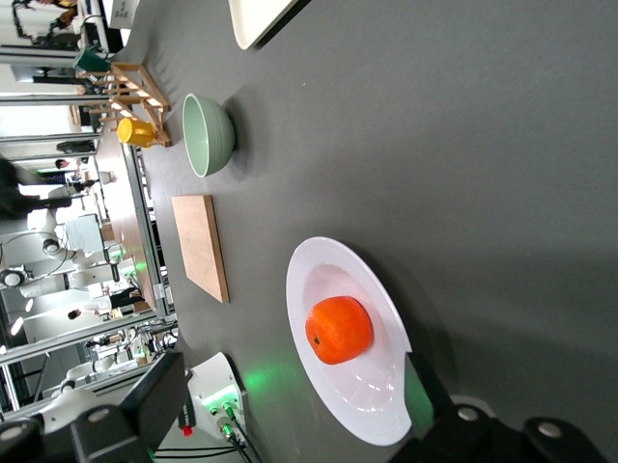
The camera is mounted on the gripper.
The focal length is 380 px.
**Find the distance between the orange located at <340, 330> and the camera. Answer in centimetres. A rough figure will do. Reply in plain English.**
The z-distance from the camera to the orange located at <340, 330> is 36 centimetres.

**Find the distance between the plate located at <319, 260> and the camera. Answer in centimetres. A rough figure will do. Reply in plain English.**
The z-distance from the camera to the plate located at <319, 260> is 41 centimetres.

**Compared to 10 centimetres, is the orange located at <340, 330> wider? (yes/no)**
no

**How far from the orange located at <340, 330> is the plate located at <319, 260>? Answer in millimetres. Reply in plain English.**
The distance from the plate located at <319, 260> to the orange located at <340, 330> is 80 millimetres.

